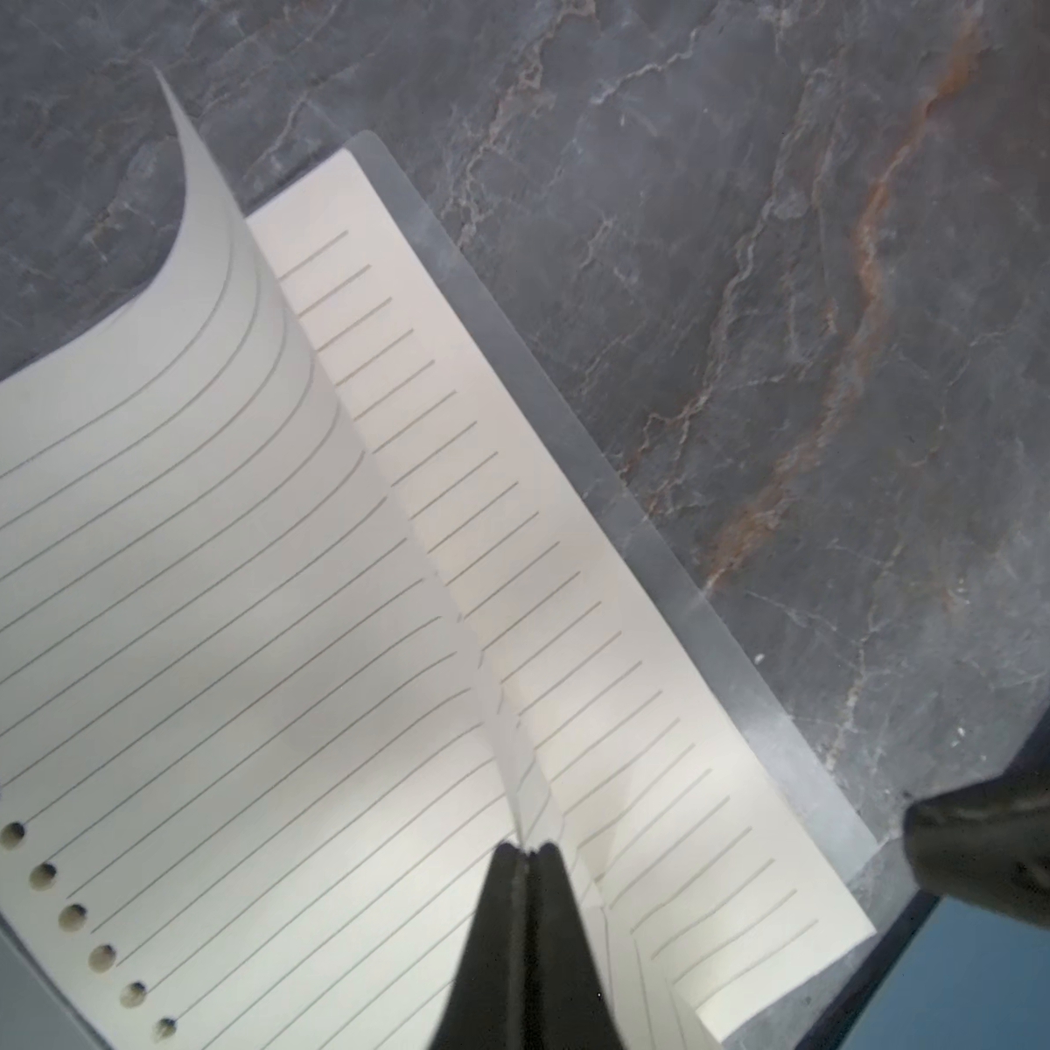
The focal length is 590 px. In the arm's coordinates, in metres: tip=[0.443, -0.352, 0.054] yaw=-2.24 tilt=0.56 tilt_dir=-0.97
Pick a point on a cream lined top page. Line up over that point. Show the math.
Cream lined top page: pixel (204, 577)
Spot straight below the gripper: (496, 775)
Gap right in the image ≈ -0.064 m
Gap up in the image ≈ 0.044 m
Image right, in the arm's axes = (cos(yaw), sin(yaw)) = (cos(-2.24), sin(-2.24)) = (-0.620, -0.784)
Image up, in the arm's axes = (-sin(yaw), cos(yaw)) = (0.784, -0.620)
Move = gap right × image right + gap up × image up = -0.064 × (-0.620, -0.784) + 0.044 × (0.784, -0.620) = (0.074, 0.023) m
Target = tip + move = (0.443, -0.352) + (0.074, 0.023) = (0.517, -0.329) m
Distance to move = √(0.074² + 0.023²) = 0.077 m
Already lined up (within 0.02 m)? 0.077 ≥ 0.02, so no
